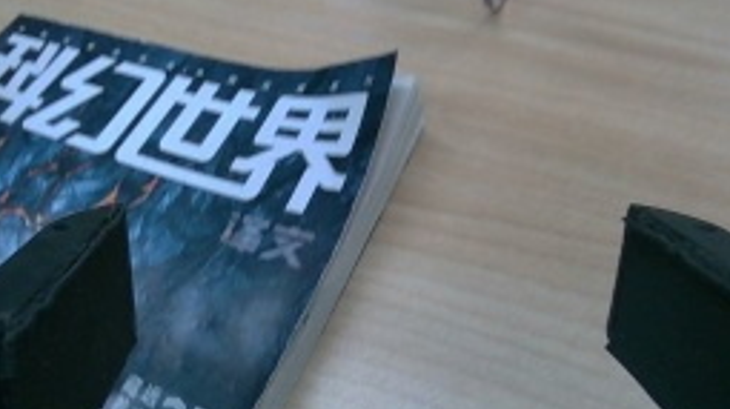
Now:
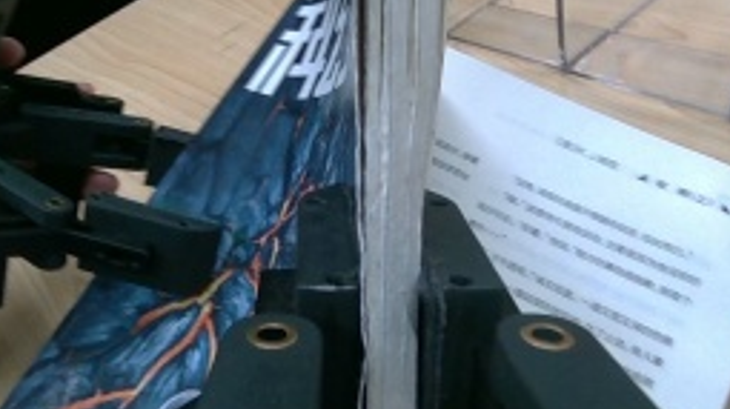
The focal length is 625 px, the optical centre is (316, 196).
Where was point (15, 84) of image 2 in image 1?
out of view
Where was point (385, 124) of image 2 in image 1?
moved
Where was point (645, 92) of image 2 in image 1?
out of view
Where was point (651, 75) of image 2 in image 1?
out of view
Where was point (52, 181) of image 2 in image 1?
out of view
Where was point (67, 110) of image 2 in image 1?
out of view
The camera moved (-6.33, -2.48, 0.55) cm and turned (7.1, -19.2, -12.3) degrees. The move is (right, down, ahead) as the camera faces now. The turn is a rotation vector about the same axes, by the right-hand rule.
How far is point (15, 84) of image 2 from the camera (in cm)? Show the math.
Match in image 1: out of view, so can't triangulate
Depth by eye: about 23.5 cm
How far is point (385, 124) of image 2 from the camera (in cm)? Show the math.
Match in image 1: it moved, so can't triangulate
Depth by eye: about 7.5 cm
